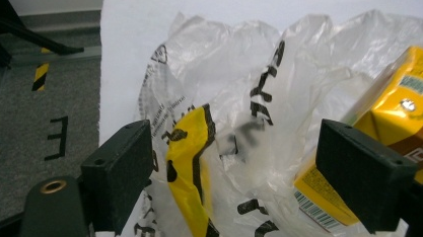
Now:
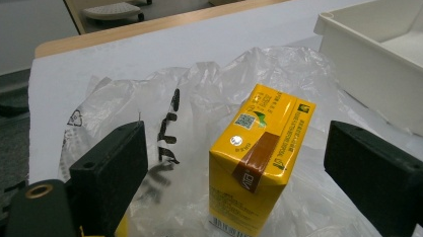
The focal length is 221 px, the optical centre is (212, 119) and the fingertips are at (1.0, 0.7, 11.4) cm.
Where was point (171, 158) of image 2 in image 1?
[267, 117]
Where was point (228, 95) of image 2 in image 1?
[334, 61]
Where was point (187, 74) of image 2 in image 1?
[295, 26]
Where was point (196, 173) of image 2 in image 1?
[287, 139]
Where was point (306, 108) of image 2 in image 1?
out of view
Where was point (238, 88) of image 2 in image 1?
[347, 55]
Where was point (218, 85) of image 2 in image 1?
[330, 45]
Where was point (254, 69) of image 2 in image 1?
[367, 36]
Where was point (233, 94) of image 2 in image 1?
[339, 61]
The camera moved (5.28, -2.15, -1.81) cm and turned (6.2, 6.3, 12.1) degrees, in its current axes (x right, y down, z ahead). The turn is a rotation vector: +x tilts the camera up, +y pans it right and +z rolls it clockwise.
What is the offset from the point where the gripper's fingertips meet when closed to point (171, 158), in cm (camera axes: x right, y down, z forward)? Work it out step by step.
In image 1: (267, 117)
Lens distortion: small
Corrected for the turn = (267, 117) rotated by (-6.2, -6.3, -12.1) degrees = (243, 132)
Shift in x = 243 - 171 = 72 px
Pixels from centre = 243 - 212 = 31 px
Depth = (focal length * move right - pixels from centre * move ahead) / shift = (221 * 5.28 - 31 * (-1.81)) / 72 = (1166.88 - (-56.11)) / 72 = 1222.99 / 72 = 17.0 cm
Right of the camera = (x - centre x) * depth / focal length = (171 - 212) * 17.0 / 221 = -3.2 cm
Down from the camera = (y - centre y) * depth / focal length = (158 - 119) * 17.0 / 221 = 3.0 cm
Offset = (right, down, depth) - fingertips = (-3.2, 3.0, 17.0) - (1.0, 0.7, 11.4) = (-4.2, 2.3, 5.6) cm
Between the fingers? no
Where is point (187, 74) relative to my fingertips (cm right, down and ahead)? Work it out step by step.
In image 1: (295, 26)
Lens distortion: small
Corrected for the turn = (295, 26) rotated by (-6.2, -6.3, -12.1) degrees = (249, 44)
Shift in x = 249 - 187 = 62 px
Pixels from centre = 249 - 212 = 37 px
Depth = (focal length * move right - pixels from centre * move ahead) / shift = (221 * 5.28 - 37 * (-1.81)) / 62 = (1166.88 - (-66.97)) / 62 = 1233.85 / 62 = 19.9 cm
Right of the camera = (x - centre x) * depth / focal length = (187 - 212) * 19.9 / 221 = -2.3 cm
Down from the camera = (y - centre y) * depth / focal length = (74 - 119) * 19.9 / 221 = -4.1 cm
Offset = (right, down, depth) - fingertips = (-2.3, -4.1, 19.9) - (1.0, 0.7, 11.4) = (-3.3, -4.8, 8.5) cm
Between the fingers? no
